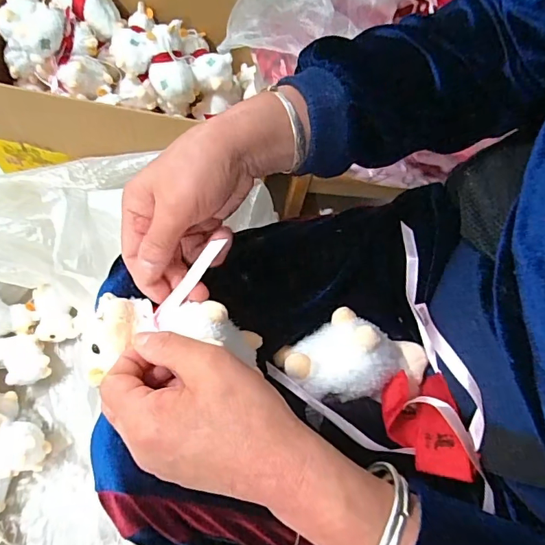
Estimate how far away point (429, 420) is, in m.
0.32
